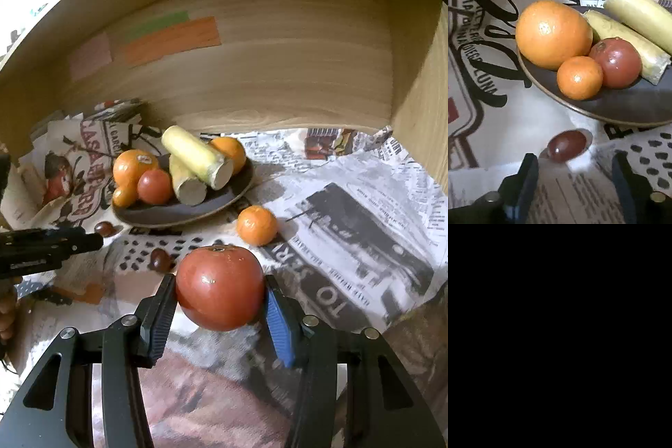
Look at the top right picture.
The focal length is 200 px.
Please estimate the real-world length of the dark grape near (567, 146), taking its longest visible dimension. Answer in cm.
3 cm
I'm about to grab the dark grape near (567, 146). How wide is it, in cm?
2 cm
What's the spatial distance between the dark grape near (567, 146) and the dark plate near (657, 102), in cm?
10 cm
